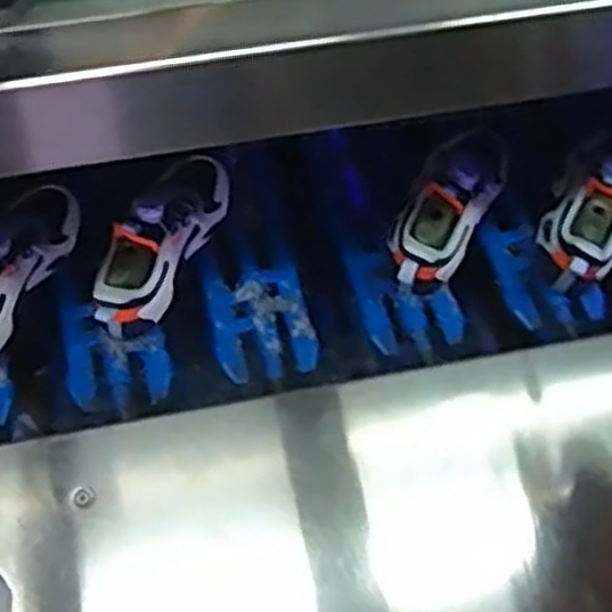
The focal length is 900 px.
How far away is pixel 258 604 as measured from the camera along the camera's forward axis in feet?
4.174

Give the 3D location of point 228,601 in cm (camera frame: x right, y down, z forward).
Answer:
(-10.9, 40.2, 127.0)

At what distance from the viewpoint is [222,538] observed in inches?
50.16

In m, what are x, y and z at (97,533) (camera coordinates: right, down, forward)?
(-0.283, 0.306, 1.227)

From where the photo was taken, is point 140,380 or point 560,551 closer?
point 140,380

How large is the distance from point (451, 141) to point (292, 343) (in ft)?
0.859

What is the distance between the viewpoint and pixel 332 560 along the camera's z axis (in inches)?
50.18

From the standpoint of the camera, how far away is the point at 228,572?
127.3 centimetres

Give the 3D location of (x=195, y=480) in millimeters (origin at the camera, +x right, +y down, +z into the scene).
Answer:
(-155, 240, 1265)

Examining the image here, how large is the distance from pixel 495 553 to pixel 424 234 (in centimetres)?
74.7

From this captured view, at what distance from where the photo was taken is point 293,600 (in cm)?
127.2

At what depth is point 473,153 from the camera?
0.905 meters

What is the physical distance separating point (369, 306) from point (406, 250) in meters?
0.080

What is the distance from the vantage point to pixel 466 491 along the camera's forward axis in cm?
141.6

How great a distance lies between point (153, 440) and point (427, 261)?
1.948ft

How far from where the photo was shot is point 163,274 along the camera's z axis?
78.3 cm

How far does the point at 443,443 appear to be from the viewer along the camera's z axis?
143.7 cm

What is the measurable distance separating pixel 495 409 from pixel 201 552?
19.13 inches

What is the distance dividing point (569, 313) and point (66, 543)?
0.608 metres

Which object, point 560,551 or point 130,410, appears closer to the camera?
point 130,410
